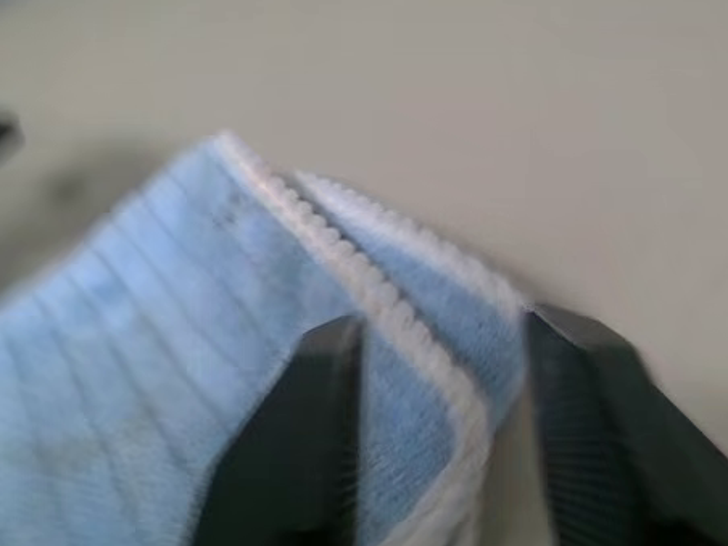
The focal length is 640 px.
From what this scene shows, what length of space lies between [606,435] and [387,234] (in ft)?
0.362

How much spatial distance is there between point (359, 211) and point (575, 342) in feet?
0.373

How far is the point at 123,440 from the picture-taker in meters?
0.171

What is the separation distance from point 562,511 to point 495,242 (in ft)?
0.381

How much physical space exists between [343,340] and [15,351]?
0.589 ft

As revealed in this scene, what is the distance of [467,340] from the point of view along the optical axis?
0.452 ft

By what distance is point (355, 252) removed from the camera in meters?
0.171

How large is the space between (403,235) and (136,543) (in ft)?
0.325

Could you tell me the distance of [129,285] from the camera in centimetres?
22.1

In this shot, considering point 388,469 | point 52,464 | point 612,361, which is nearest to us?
point 612,361

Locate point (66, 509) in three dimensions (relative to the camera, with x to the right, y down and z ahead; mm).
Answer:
(-76, 61, 163)

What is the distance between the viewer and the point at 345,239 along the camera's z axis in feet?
0.584

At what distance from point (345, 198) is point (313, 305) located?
4.1 cm

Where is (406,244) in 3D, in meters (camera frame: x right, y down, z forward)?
(0.011, -0.007, 0.164)

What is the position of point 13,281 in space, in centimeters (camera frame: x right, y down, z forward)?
(-15.0, 0.4, 27.6)

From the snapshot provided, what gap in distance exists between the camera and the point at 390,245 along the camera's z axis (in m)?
0.168

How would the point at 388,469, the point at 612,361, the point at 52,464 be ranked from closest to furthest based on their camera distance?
the point at 612,361 → the point at 388,469 → the point at 52,464

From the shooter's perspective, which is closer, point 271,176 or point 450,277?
point 450,277

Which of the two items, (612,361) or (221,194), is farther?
(221,194)

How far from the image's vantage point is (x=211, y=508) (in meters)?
0.062

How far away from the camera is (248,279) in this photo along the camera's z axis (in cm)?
18.8

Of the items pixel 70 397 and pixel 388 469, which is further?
pixel 70 397

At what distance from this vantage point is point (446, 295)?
0.147 m
